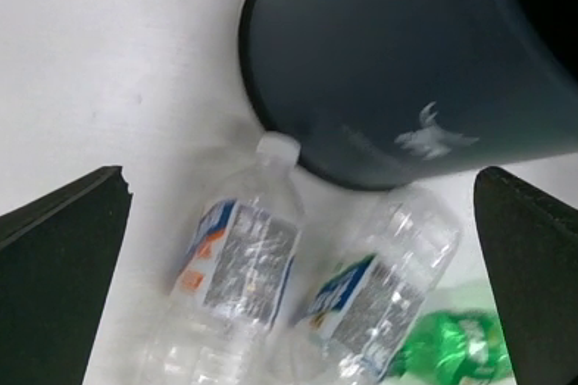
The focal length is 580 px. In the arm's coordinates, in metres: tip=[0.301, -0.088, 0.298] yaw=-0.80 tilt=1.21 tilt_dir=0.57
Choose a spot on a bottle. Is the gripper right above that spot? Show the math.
Bottle: at (205, 353)
Spot straight below the gripper: (122, 239)
Offset right in the image ≈ 0.048 m
Offset up in the image ≈ -0.071 m
Image right, in the arm's axes = (cos(yaw), sin(yaw)) = (cos(-0.80), sin(-0.80)) = (0.697, -0.717)
Image up, in the arm's axes = (-sin(yaw), cos(yaw)) = (0.717, 0.697)
Move = offset right × image right + offset up × image up = 0.048 × (0.697, -0.717) + (-0.071) × (0.717, 0.697) = (-0.017, -0.084) m
Goal = tip + move = (0.301, -0.088) + (-0.017, -0.084) = (0.284, -0.172) m
Length of the move = √((-0.017)² + (-0.084)²) = 0.086 m
Lined up (within 0.02 m)? 0.086 ≥ 0.02, so no
